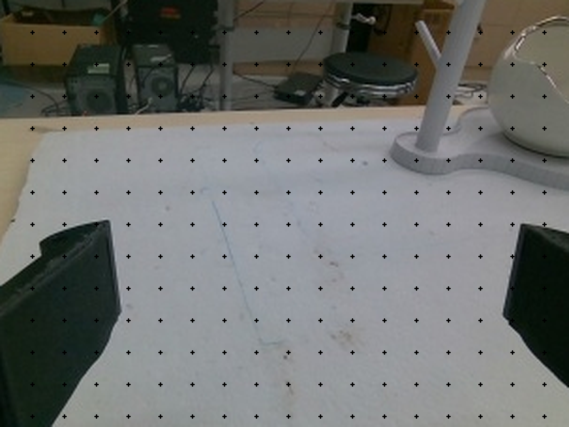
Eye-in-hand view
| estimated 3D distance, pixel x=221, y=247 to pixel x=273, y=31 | 2.22 m |
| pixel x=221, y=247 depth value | 0.26 m |
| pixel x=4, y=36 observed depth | 2.21 m |
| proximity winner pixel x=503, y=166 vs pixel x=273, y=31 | Pixel x=503, y=166 |
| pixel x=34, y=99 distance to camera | 2.14 m |
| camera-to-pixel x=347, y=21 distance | 2.07 m |
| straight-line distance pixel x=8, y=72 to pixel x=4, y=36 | 0.28 m |
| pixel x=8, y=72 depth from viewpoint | 2.43 m |
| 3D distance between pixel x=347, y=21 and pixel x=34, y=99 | 1.71 m |
